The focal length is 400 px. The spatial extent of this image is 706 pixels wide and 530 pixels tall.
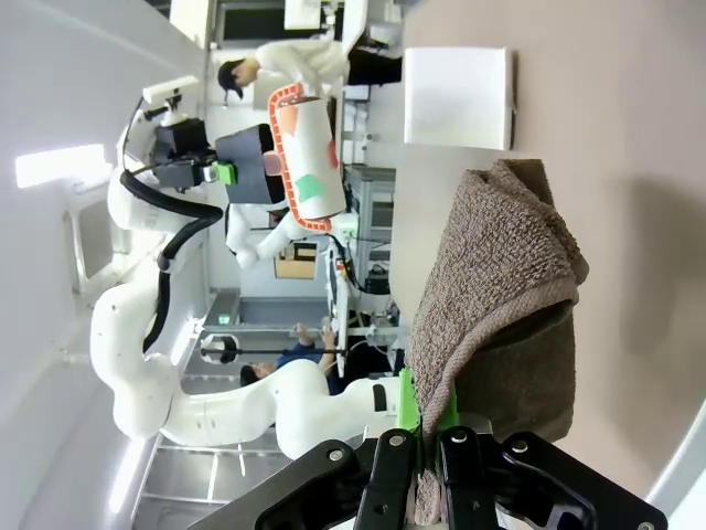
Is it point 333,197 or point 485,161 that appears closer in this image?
point 333,197

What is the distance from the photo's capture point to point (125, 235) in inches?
123.47

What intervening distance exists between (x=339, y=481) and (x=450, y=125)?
14.55 inches

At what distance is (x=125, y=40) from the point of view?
2.699 meters

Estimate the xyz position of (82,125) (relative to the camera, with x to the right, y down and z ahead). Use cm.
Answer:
(-188.7, -108.0, 229.3)

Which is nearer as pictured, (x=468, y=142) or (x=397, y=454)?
(x=397, y=454)

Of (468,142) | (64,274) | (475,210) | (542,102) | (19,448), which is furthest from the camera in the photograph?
(64,274)

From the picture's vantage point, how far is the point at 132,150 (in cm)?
46.4

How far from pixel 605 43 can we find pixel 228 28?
6.281 meters

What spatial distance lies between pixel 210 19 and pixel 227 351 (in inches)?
200.33

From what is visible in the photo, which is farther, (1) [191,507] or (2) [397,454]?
(1) [191,507]

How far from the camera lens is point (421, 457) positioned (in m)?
0.108

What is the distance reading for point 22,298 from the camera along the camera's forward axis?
173.4cm

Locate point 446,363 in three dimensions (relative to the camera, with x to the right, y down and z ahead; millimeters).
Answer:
(30, 27, 120)

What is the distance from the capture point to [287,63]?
6.357 ft

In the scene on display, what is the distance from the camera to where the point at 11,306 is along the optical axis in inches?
64.28

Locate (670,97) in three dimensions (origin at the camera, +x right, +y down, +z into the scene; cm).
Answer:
(18.9, -10.5, 16.3)

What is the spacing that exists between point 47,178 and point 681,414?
2.804 metres

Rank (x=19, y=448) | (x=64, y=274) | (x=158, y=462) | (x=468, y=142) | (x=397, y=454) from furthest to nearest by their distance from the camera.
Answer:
(x=158, y=462)
(x=64, y=274)
(x=19, y=448)
(x=468, y=142)
(x=397, y=454)

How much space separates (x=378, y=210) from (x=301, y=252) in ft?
3.048

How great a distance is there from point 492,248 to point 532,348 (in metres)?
0.049

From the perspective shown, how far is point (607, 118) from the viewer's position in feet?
0.736

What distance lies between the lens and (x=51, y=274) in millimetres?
2041
